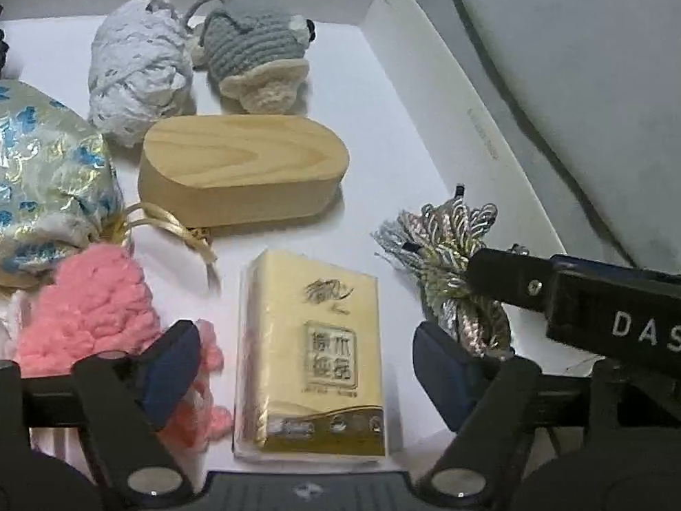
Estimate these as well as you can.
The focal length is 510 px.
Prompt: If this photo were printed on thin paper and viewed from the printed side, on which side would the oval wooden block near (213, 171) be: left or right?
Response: left

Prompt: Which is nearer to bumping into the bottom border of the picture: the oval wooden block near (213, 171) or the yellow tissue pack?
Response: the yellow tissue pack

